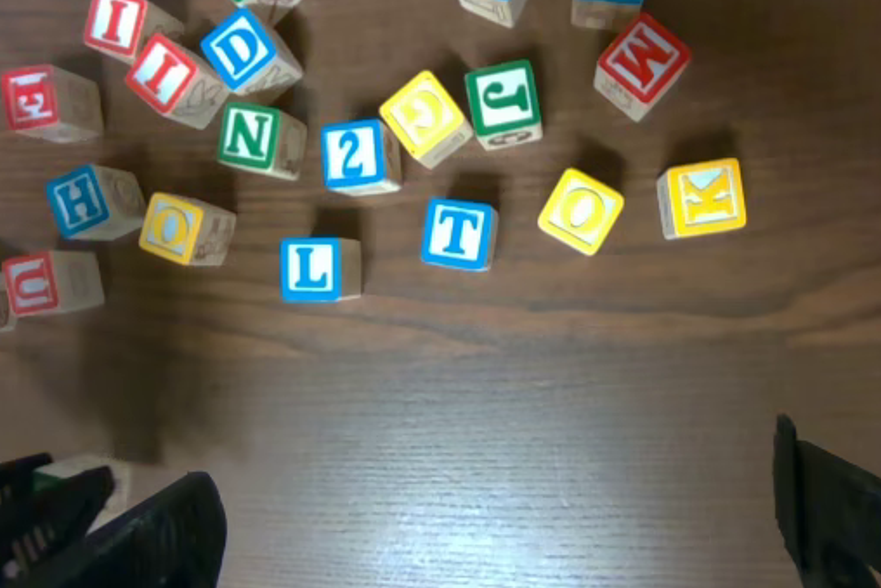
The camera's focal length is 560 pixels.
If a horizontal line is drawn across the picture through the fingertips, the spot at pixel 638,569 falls below it.
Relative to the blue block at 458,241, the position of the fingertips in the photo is lower.
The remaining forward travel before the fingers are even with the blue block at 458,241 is 18 centimetres.
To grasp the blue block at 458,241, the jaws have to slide left.
